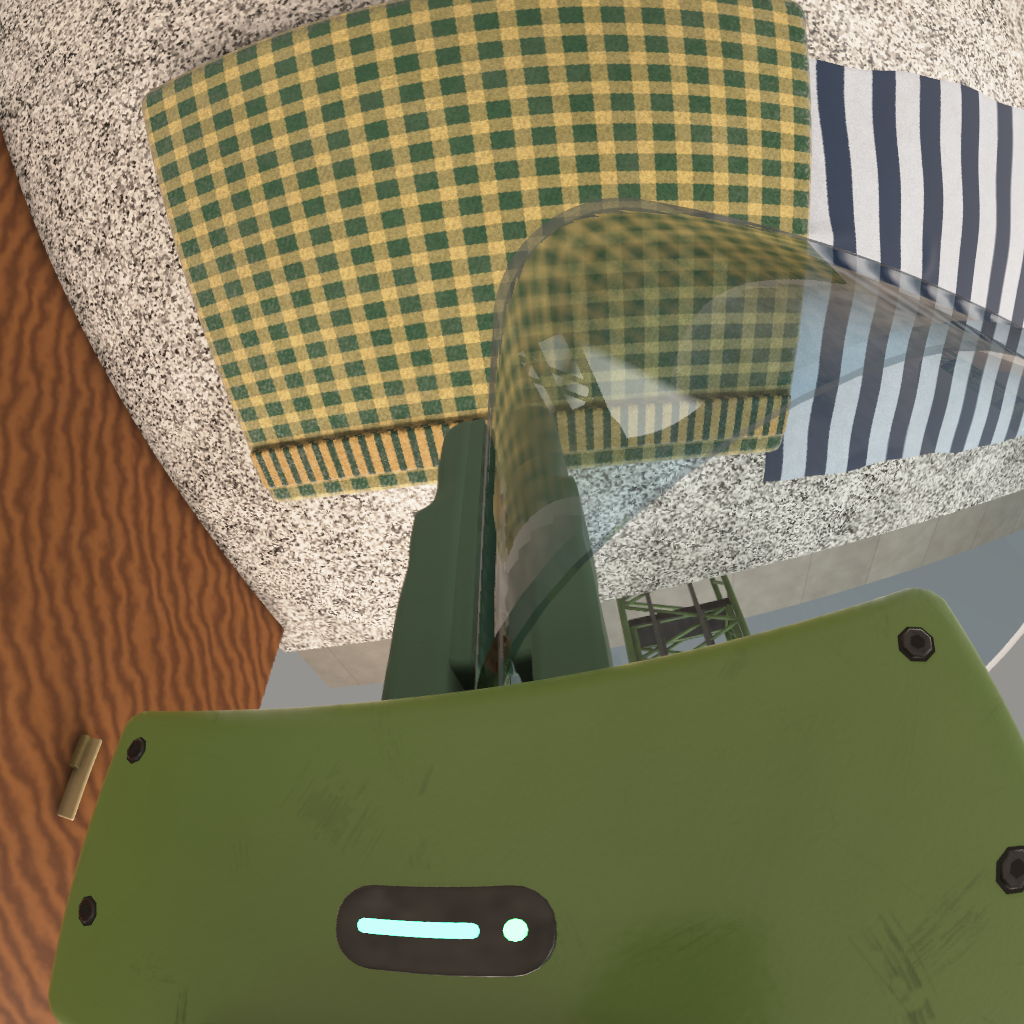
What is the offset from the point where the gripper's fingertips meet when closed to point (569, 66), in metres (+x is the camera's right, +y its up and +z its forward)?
(0.055, 0.390, 0.212)

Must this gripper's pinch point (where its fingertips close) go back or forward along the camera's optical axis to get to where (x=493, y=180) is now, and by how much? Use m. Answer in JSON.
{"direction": "forward", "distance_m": 0.288}

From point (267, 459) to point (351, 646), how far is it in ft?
6.687

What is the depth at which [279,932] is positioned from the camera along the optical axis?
0.107 ft

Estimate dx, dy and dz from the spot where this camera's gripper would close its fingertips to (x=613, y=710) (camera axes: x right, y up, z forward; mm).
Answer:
(11, -45, -99)

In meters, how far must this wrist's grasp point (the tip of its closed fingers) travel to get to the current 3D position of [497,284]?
0.415

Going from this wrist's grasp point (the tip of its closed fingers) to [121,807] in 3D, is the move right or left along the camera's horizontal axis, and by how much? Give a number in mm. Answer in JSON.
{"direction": "left", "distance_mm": 49}

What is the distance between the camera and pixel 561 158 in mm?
417

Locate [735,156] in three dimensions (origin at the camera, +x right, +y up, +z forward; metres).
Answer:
(0.227, 0.361, 0.404)

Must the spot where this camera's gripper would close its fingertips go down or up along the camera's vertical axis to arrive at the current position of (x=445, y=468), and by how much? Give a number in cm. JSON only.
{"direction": "down", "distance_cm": 1.7}

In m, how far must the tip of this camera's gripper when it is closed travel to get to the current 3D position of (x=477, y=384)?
0.449

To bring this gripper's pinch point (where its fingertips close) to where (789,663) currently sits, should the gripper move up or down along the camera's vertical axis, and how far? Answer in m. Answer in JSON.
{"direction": "down", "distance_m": 0.041}

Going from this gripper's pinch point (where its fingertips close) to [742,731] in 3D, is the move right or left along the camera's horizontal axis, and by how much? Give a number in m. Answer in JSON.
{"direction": "right", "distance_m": 0.022}

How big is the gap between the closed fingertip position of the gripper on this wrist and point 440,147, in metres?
0.423

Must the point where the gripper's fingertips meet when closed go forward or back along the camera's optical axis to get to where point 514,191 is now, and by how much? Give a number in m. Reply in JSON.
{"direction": "forward", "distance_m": 0.295}

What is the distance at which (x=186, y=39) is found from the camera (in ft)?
1.140

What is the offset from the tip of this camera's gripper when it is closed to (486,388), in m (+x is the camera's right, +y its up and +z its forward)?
(-0.028, 0.114, 0.435)

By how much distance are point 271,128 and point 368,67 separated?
0.376 ft

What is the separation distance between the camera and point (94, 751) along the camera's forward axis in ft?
1.482

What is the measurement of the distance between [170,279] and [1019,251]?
4.364ft
